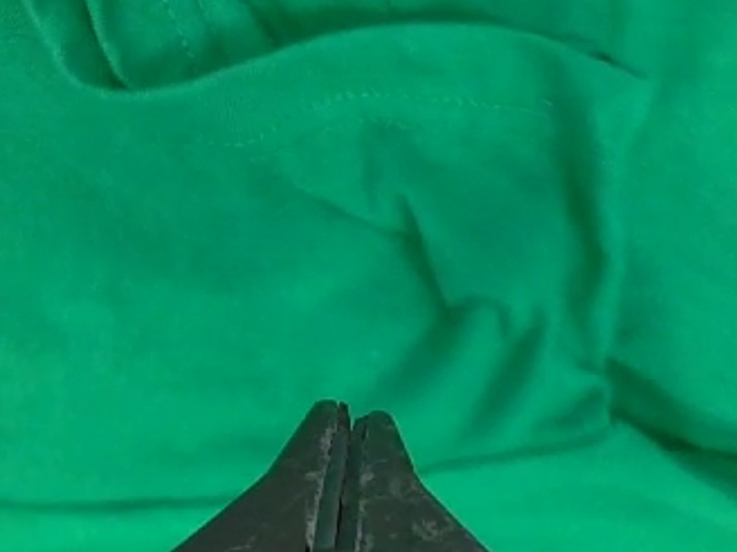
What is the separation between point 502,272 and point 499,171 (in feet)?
0.063

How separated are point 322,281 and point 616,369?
66mm

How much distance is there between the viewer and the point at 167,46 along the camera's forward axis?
15.7 cm

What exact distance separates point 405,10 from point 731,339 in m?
0.098

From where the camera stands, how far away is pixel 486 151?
0.539ft

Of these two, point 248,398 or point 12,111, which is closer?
point 12,111

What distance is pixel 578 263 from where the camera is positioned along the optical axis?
170 millimetres

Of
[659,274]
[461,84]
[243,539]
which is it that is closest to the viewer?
[243,539]

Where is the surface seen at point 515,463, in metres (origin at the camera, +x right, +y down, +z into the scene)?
(0.032, 0.041, 0.187)

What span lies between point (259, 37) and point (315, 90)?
0.046 ft

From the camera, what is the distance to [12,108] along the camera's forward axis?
0.524 feet

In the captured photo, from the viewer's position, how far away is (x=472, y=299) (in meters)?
0.171

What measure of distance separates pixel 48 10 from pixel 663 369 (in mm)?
140

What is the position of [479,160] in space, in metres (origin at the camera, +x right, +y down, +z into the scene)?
(0.021, -0.021, 0.165)

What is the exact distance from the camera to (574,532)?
202 mm

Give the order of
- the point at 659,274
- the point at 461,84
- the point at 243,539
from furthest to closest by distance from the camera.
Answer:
the point at 659,274 → the point at 461,84 → the point at 243,539

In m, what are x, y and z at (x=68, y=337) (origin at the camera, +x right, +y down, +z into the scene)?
(-0.059, 0.012, 0.174)

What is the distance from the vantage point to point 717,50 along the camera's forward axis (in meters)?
0.163

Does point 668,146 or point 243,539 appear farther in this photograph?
point 668,146

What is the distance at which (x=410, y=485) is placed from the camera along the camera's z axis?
0.103 meters

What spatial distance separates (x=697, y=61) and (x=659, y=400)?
0.073m

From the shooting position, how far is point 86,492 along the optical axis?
0.186 meters
